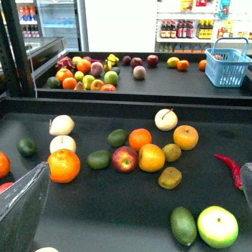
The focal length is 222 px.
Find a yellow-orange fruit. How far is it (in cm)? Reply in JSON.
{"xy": [152, 158], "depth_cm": 66.8}
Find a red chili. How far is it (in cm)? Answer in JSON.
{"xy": [235, 169], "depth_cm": 66.8}
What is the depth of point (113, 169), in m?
0.710
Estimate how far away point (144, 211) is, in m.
0.573
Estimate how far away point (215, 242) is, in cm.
46.7
